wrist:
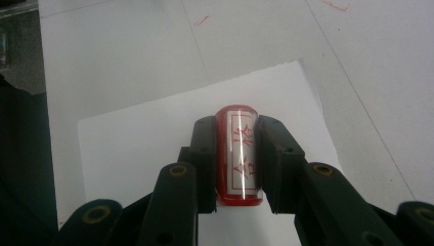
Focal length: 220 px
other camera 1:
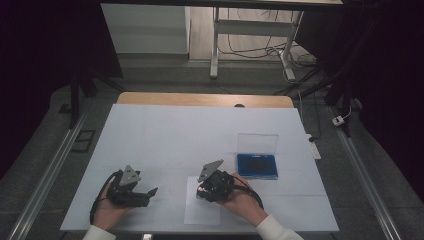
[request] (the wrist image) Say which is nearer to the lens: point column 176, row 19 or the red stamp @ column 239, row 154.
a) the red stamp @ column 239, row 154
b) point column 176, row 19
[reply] a)
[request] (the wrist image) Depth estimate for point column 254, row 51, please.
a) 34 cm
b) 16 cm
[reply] b)
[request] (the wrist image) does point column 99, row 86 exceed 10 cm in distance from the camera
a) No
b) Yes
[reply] b)
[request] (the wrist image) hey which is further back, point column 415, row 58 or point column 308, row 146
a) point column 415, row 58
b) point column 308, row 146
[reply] a)
